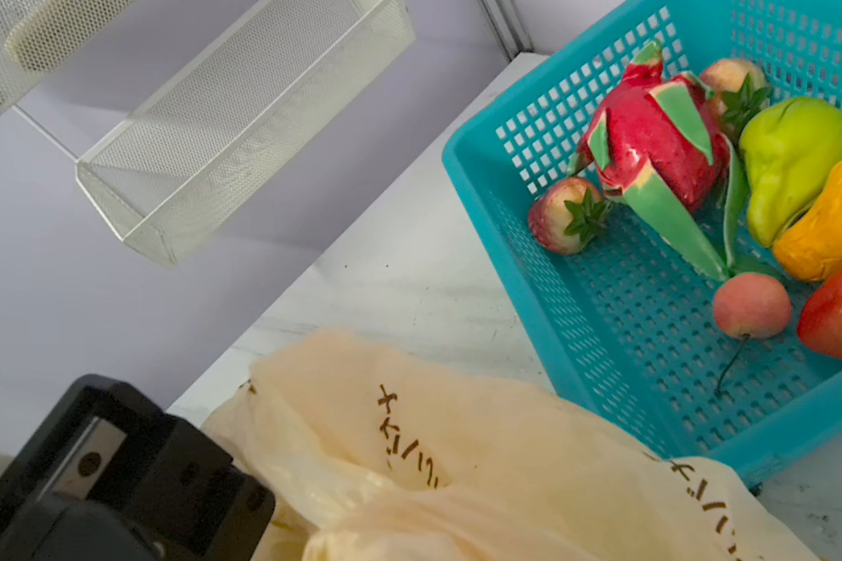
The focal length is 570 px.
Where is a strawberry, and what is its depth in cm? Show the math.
Pixel: (569, 211)
Edges: (546, 192), (590, 240)
Apparent span = √((590 − 546)² + (240 − 192)²) = 65 px
Real span ≈ 4.9 cm
Distance = focal length × real span ÷ apparent span = 570 × 4.9 ÷ 65 = 43.0 cm
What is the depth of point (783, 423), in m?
0.217
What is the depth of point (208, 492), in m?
0.173
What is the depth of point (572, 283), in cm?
44.6
